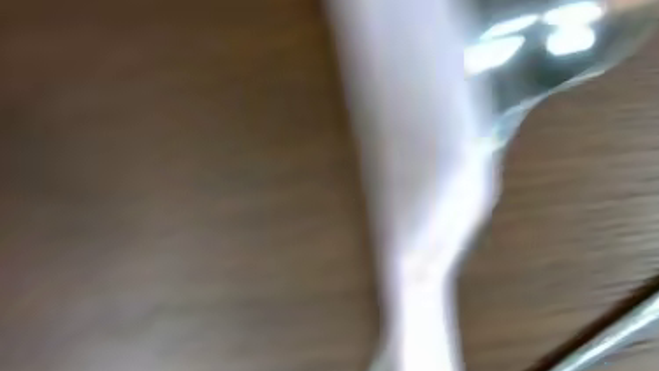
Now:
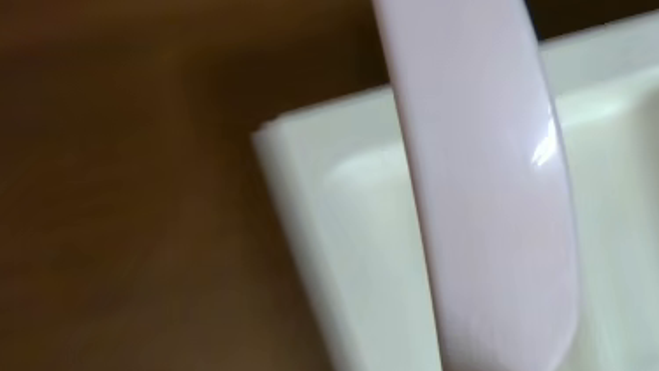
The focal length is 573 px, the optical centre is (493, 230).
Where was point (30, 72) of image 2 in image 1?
out of view
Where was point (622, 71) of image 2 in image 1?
out of view
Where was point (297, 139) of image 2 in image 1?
out of view
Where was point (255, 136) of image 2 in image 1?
out of view
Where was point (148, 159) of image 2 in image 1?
out of view
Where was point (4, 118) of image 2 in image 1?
out of view
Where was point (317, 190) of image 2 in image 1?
out of view
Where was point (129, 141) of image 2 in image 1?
out of view
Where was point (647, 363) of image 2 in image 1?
out of view
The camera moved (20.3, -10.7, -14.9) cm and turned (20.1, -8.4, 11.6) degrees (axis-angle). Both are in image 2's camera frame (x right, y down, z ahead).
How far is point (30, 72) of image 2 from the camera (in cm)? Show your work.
Same point in image 1: out of view, so can't triangulate
Depth ≈ 23.2 cm
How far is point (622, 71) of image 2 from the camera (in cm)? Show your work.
Same point in image 1: out of view, so can't triangulate
Depth ≈ 21.0 cm
